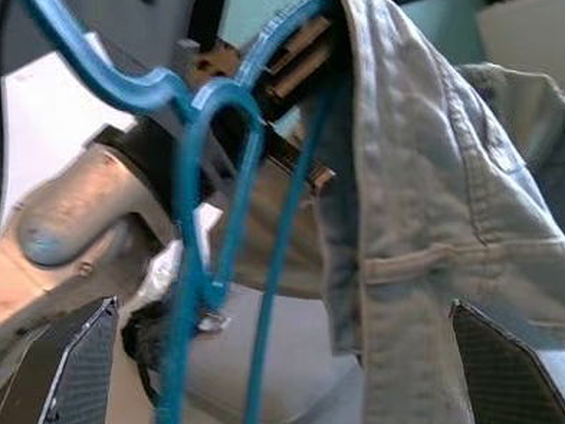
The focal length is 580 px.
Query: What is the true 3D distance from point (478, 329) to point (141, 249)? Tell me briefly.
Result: 16.4 centimeters or so.
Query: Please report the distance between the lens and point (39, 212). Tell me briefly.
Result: Somewhere near 21.7 centimeters.
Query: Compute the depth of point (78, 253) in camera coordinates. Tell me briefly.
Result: Its depth is about 22.1 centimeters.
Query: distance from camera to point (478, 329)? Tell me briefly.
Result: Roughly 10.2 centimeters.
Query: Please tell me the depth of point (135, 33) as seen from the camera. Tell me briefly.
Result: Close to 20.9 centimeters.
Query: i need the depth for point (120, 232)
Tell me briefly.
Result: That's 22.9 centimeters.
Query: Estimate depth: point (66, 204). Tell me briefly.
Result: Estimated at 21.8 centimeters.
